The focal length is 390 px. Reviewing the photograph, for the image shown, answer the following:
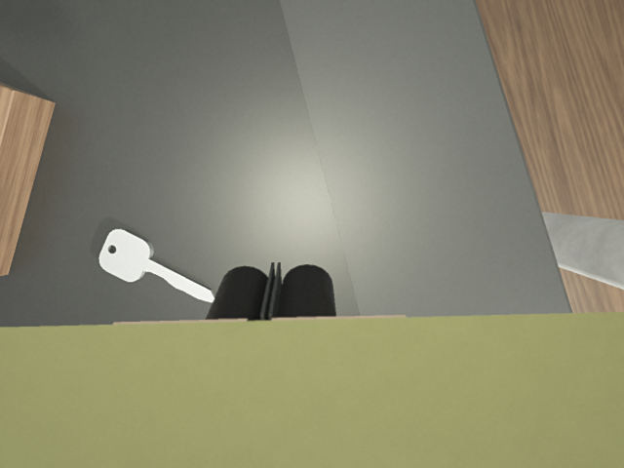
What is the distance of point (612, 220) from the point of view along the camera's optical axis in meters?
0.54

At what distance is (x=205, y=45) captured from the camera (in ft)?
0.53

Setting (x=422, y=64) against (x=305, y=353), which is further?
(x=422, y=64)

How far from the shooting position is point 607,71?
101.4 cm

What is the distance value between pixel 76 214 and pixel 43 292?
0.04 meters

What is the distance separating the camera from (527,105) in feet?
3.40

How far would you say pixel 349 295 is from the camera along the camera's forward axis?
169mm

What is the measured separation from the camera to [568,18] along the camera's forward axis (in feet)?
3.30

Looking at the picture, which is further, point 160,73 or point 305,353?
point 160,73

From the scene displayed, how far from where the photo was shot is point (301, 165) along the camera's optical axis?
164 mm

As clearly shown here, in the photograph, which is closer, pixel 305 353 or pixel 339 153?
pixel 305 353

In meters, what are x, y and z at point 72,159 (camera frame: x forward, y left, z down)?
(0.170, 0.104, -0.032)

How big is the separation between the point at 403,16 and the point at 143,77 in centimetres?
11.0

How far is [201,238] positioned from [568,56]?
1200 millimetres

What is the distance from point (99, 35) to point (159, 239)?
88mm

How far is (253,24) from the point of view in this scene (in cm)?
15.9

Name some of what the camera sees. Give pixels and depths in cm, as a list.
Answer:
- key (140, 261): 17.0 cm

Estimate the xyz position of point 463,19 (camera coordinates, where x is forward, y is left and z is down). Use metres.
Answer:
(0.155, -0.060, -0.085)
